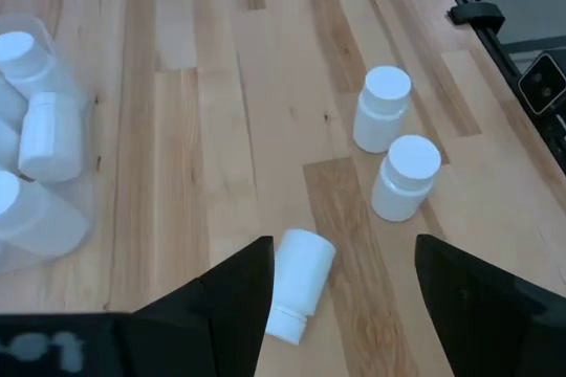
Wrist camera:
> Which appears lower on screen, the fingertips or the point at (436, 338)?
The point at (436, 338)
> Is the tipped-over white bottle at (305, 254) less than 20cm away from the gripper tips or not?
Yep
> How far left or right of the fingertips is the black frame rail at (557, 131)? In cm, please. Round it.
right 22
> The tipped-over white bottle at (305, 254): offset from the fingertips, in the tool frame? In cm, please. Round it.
left 2 / down 6 / forward 10
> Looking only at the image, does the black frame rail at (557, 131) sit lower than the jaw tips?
Nope
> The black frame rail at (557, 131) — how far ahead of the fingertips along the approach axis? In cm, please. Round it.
23
